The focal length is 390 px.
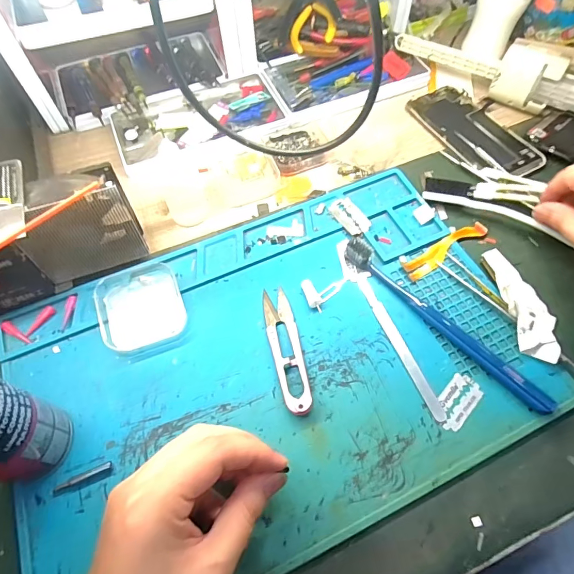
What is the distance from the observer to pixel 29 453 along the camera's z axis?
228 millimetres

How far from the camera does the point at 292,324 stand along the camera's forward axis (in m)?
0.308

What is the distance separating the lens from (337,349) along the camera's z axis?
11.85 inches

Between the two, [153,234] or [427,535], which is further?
[153,234]

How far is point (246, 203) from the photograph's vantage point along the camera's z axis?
1.248ft

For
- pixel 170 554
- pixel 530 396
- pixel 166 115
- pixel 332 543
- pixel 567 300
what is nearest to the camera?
pixel 170 554

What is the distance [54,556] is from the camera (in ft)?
0.777

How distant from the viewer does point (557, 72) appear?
1.264ft

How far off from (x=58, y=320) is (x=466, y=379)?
0.317 metres

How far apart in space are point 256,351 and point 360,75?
1.173 ft

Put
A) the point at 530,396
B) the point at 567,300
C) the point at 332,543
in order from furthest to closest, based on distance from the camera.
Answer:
the point at 567,300
the point at 530,396
the point at 332,543

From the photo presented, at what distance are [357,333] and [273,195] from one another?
16.1 centimetres

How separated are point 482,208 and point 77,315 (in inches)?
14.20

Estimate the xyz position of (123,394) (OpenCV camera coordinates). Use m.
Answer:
(-0.119, 0.078, 0.287)

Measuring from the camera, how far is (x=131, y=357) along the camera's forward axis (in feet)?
0.981

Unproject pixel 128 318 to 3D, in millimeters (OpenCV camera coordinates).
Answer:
(-125, 25, 312)

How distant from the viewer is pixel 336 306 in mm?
318

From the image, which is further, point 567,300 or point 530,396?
point 567,300

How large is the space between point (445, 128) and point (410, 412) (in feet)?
0.983

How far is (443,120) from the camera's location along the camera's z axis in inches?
16.59

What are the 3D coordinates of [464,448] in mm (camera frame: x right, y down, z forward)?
(119, 108, 264)

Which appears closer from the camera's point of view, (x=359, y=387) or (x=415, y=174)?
(x=359, y=387)

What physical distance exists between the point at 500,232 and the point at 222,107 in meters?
0.316
